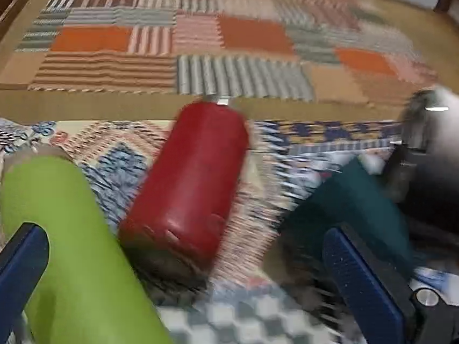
[request] Trimming the picture strip by strip from its top, does the red flask survive longer than the green cup?
A. yes
B. no
[reply] B.
[request] Would pulling the green cup to the right bring it closer to the centre of the photo?
A. no
B. yes
[reply] B.
[request] Using a camera frame where z increases straight out from the lens, is the z value of the green cup larger than that of the red flask?
A. yes
B. no
[reply] B.
[request] Imagine walking toward the camera from a point far beyond both objects along its line of sight. Which would you reach first, the green cup or the red flask?
A. the red flask
B. the green cup
[reply] A.
[request] Tap the red flask on its left side, camera view. Does the red flask end up farther or closer, relative to the green cup?
A. farther
B. closer
[reply] A.
